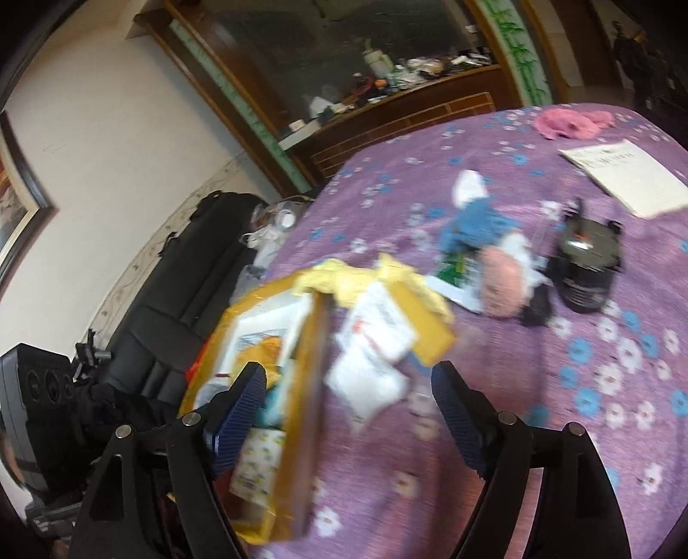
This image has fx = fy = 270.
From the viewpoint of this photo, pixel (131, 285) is 85.6 centimetres away.
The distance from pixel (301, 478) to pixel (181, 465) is 14.7 centimetres.
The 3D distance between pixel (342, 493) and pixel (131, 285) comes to 116.1 centimetres.
